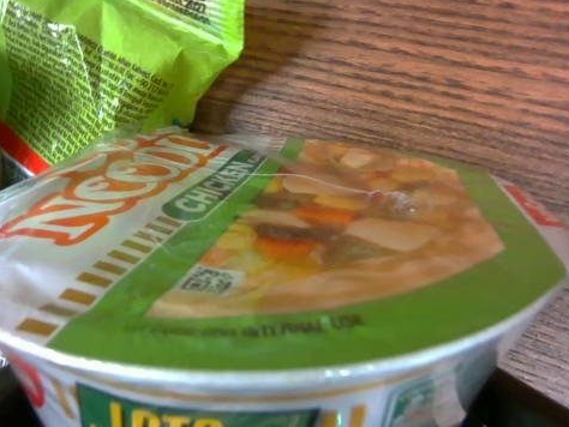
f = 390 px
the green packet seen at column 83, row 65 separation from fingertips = 8.8 cm.
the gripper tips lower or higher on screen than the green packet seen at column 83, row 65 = Lower.
